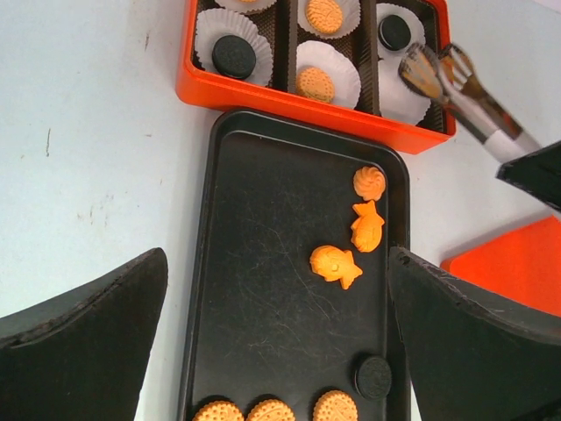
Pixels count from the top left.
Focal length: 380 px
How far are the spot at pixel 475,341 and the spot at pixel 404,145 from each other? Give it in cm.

~40.4 cm

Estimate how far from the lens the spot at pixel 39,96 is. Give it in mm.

~325 mm

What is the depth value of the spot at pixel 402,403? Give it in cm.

~39.2 cm

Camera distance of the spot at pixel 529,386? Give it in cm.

~6.4 cm

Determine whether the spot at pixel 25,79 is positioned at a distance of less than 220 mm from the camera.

nope

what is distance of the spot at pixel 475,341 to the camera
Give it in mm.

~82 mm

